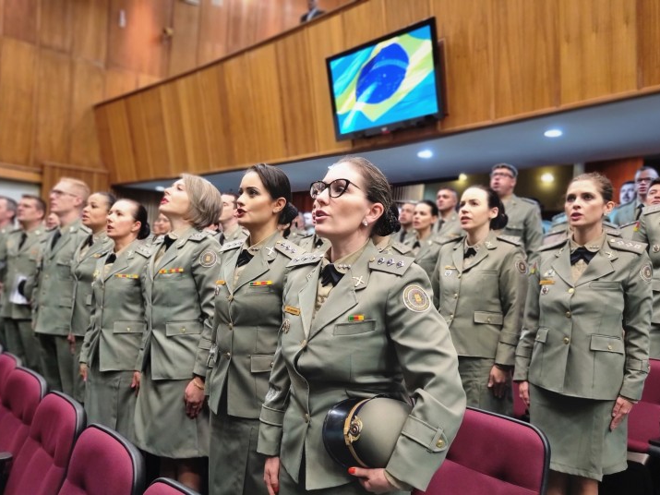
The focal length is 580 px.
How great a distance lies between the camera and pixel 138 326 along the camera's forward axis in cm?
256

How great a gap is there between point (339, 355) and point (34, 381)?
1.34 meters

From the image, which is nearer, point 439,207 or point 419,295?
point 419,295

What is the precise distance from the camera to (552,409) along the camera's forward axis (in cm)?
218

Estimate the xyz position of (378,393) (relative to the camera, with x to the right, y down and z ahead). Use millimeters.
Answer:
(105, 322, 1267)

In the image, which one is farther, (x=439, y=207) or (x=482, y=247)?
(x=439, y=207)

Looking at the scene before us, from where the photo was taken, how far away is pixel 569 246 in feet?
7.48

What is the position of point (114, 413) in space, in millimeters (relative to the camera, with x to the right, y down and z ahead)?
(-933, 719, 2495)

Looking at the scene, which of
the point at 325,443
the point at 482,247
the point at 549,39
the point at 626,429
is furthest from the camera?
the point at 549,39

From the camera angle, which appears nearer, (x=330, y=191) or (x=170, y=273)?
(x=330, y=191)

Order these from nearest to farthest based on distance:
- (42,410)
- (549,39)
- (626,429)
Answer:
1. (42,410)
2. (626,429)
3. (549,39)

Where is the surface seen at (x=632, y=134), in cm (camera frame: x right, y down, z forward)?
(213, -80, 407)

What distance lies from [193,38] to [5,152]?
346 cm

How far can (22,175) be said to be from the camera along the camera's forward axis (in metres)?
7.51

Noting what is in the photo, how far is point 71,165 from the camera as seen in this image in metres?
7.96

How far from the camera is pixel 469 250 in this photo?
2717 millimetres

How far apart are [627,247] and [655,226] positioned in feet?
3.39

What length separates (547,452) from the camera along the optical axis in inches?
53.0

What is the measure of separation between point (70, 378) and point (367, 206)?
9.22ft

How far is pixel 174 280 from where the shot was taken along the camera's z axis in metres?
2.32

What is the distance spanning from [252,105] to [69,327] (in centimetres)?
326

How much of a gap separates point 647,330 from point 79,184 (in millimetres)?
3555

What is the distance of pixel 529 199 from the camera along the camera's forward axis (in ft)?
13.7
